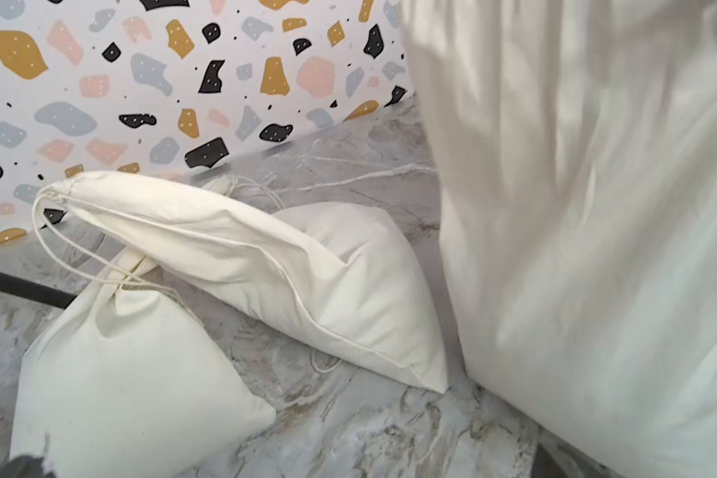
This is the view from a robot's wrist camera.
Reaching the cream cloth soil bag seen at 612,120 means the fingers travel 5 inches to the right, 1 inch up and 5 inches forward.
